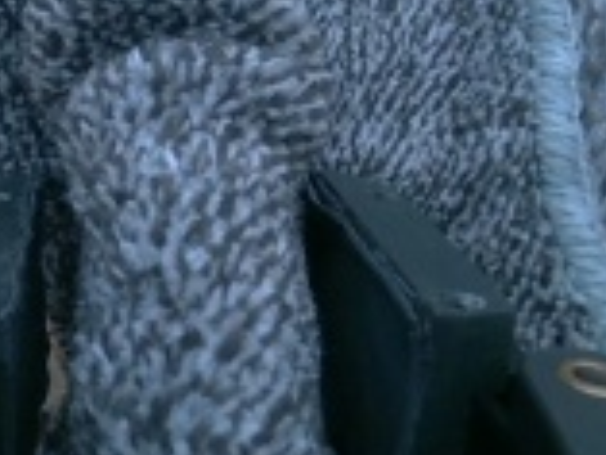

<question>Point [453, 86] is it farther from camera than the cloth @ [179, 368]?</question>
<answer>Yes</answer>
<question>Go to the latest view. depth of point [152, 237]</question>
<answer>About 7.3 cm</answer>
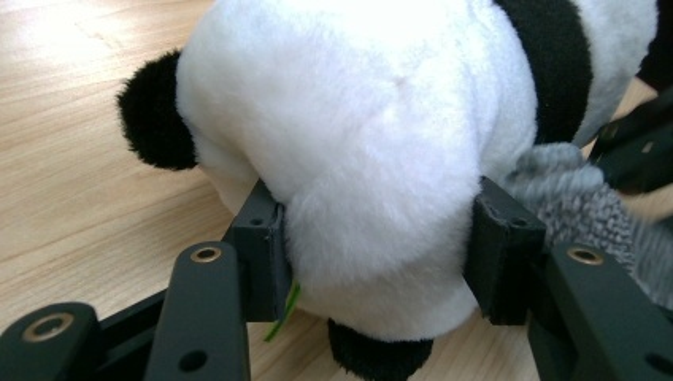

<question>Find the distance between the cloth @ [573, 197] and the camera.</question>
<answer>About 12.0 cm</answer>
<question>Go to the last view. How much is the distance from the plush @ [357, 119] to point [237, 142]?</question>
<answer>About 3.1 cm</answer>
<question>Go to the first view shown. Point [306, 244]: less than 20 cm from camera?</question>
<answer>Yes</answer>
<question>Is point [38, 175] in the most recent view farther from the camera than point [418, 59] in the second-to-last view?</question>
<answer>Yes</answer>
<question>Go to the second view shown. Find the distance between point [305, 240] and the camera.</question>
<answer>About 8.1 cm</answer>
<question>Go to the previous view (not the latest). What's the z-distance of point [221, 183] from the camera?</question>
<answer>About 7.7 cm</answer>
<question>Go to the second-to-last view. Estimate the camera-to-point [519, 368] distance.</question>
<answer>About 7.6 cm</answer>
